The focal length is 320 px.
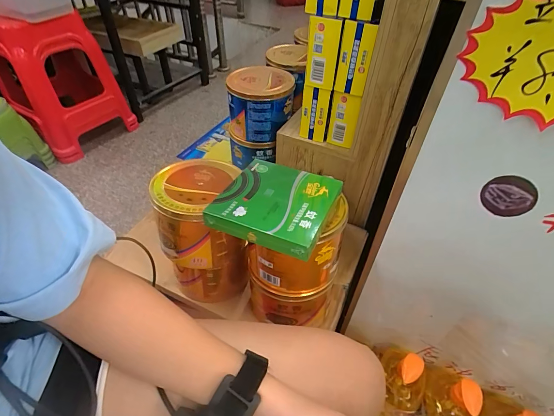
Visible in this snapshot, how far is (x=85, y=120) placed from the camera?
136.4 centimetres

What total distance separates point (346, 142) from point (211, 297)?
1.216ft

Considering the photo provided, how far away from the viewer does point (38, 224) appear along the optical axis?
26.7cm

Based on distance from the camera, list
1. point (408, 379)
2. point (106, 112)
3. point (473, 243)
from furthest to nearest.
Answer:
point (106, 112), point (408, 379), point (473, 243)

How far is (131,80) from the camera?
66.43 inches

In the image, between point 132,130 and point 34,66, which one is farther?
point 132,130

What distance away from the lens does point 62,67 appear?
1510 millimetres

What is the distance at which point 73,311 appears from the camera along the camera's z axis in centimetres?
29.3

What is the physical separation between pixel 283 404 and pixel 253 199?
0.725ft

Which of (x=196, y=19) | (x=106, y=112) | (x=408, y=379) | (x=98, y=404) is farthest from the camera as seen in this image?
(x=196, y=19)

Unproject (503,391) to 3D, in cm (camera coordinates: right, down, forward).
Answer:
(41.6, 33.6, 58.2)

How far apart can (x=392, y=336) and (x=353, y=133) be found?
41.6cm

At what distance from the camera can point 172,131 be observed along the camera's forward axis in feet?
4.990

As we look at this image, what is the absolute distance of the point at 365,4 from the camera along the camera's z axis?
0.495 metres

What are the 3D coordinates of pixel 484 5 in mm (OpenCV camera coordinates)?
(183, -179, 279)

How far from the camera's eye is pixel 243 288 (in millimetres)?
593

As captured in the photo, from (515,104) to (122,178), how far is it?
1.301m

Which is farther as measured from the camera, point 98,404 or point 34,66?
point 34,66

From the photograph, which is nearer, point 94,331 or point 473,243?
point 94,331

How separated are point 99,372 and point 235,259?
0.244 metres

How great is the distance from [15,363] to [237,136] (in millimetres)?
511

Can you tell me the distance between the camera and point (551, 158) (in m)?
0.316

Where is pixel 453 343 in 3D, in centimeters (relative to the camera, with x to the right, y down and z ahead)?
(31.8, 24.4, 57.2)
